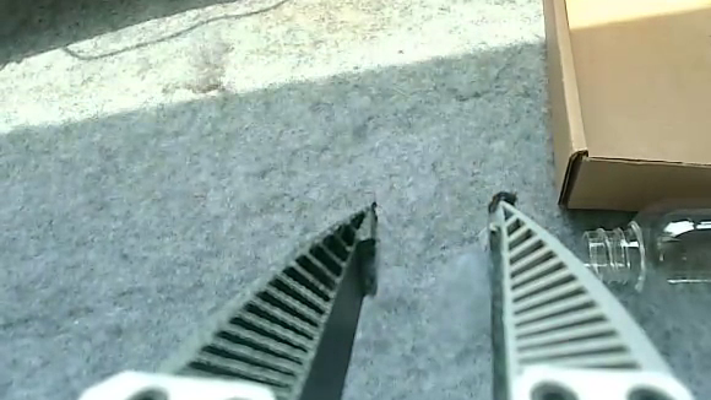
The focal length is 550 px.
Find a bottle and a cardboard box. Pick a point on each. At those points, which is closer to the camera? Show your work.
Bottle: at (704, 243), depth ≈ 18.9 cm
Cardboard box: at (666, 63), depth ≈ 26.4 cm
Comparison: 18.9 < 26.4
Answer: bottle
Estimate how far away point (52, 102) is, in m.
0.31
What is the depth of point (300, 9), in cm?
32.3
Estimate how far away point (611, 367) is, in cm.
8.0
